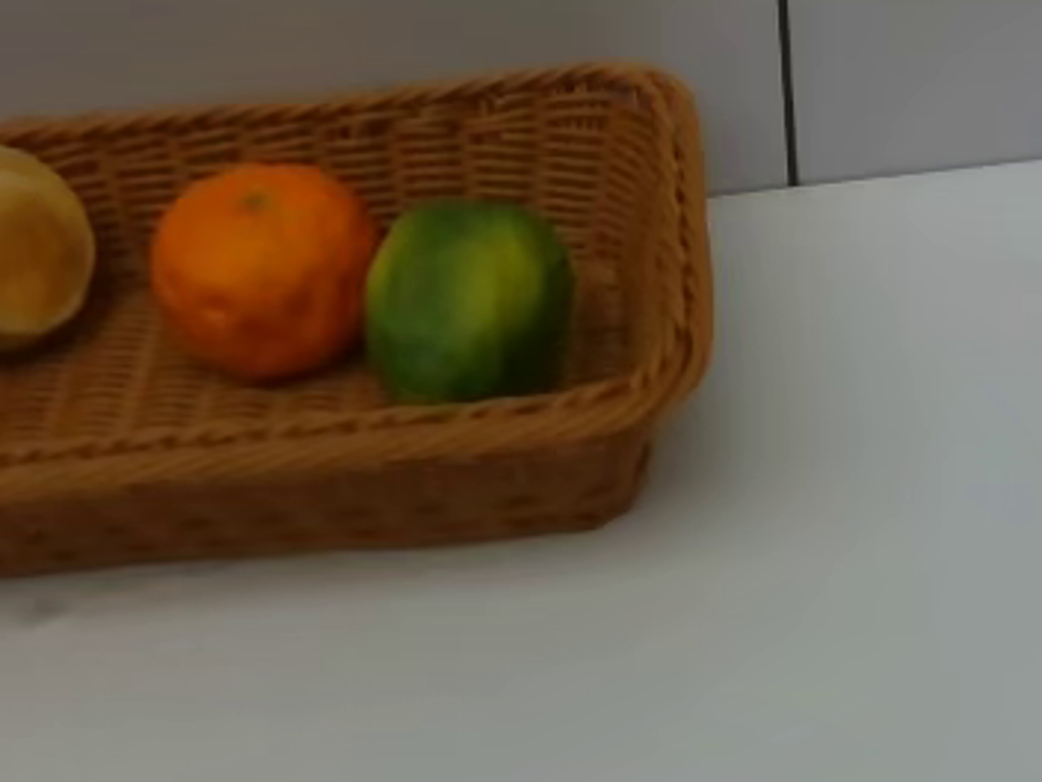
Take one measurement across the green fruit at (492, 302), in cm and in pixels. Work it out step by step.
Real size ≈ 6.3 cm
Edges: (368, 302), (572, 302)
Size in the image = 572 - 368 = 204 px
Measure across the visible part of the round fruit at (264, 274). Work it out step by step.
Real size ≈ 6.9 cm
Edges: (264, 167), (264, 380)
Size in the image = 380 - 167 = 213 px
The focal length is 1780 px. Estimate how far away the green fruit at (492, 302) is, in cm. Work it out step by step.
Distance = focal length × real size / size in the image = 1780 × 6.3 / 204 = 55.0 cm
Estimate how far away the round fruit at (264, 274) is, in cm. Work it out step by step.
Distance = focal length × real size / size in the image = 1780 × 6.9 / 213 = 57.7 cm
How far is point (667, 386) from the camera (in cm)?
50.3
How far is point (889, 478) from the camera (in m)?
0.57
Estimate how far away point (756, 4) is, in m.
0.62
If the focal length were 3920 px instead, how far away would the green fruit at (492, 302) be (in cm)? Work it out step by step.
Distance = focal length × real size / size in the image = 3920 × 6.3 / 204 = 121.1 cm
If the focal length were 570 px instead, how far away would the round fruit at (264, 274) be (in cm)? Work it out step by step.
Distance = focal length × real size / size in the image = 570 × 6.9 / 213 = 18.5 cm
